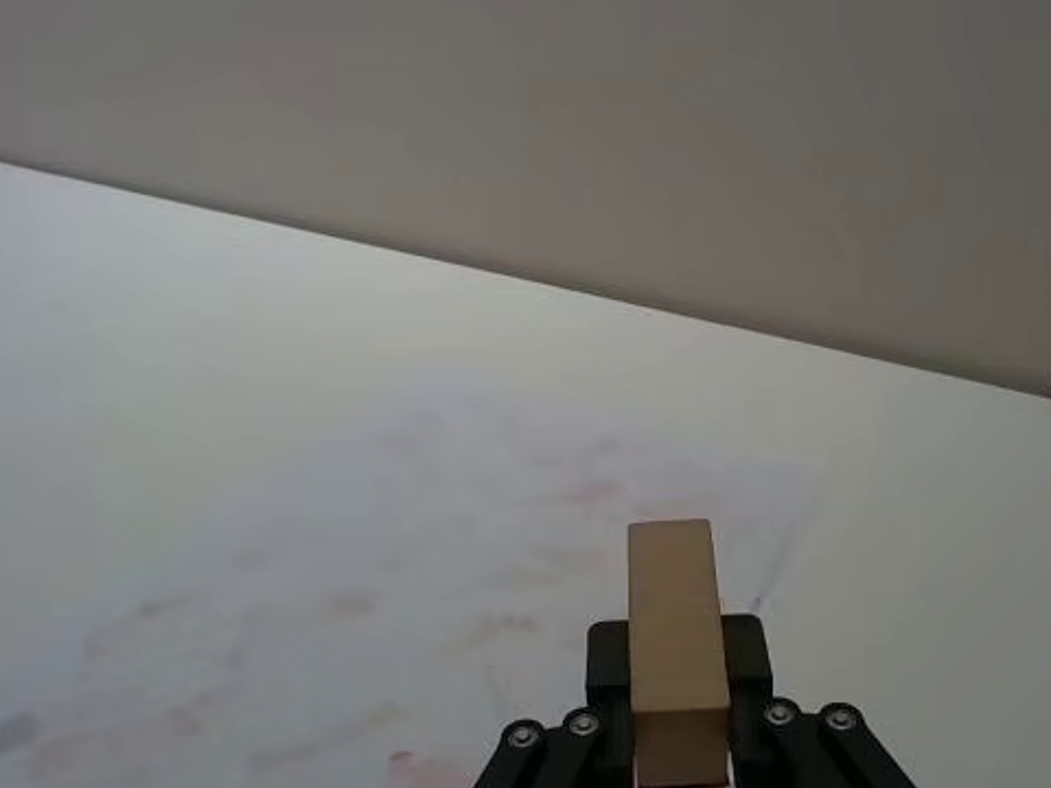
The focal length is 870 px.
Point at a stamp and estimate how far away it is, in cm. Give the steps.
Position in the image: (677, 631)
Opposite edges: (668, 522), (686, 787)
Size in the image = sqrt((686 - 668)**2 + (787 - 522)**2) = 266 px
Physical size ~ 5.2 cm
Depth = focal length * physical size / size in the image = 870 * 5.2 / 266 = 17.0 cm
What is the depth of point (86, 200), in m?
0.572
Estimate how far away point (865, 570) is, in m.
0.322
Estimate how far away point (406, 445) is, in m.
0.373
